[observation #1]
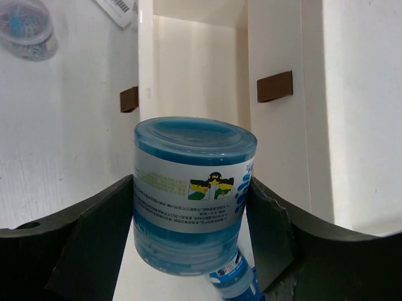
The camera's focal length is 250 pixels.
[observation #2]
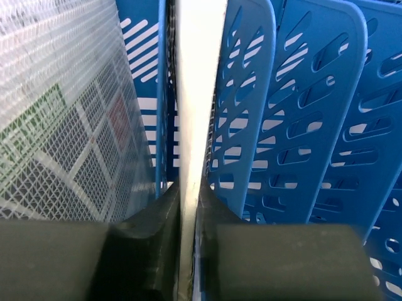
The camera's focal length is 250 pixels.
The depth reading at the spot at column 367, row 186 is 0.19 meters.
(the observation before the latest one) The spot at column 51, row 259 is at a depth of 0.06 meters.
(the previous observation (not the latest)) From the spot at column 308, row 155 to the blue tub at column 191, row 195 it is 0.12 meters.
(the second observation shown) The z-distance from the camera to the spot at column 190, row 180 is 0.08 meters.
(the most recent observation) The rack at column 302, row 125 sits 0.18 meters from the camera.
